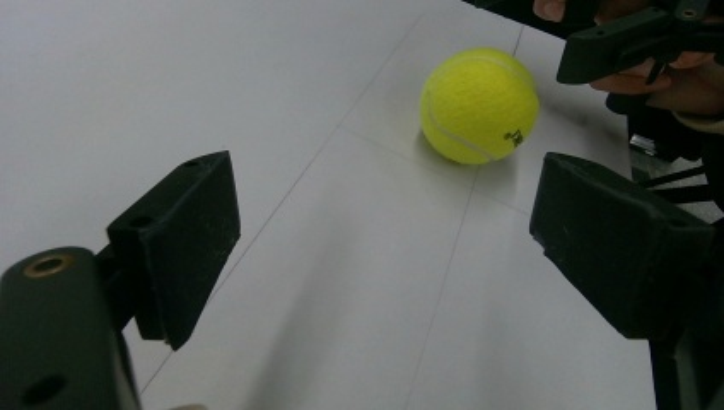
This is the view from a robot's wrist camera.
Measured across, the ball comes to 6.4 cm.
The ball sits 19.1 cm from the camera.
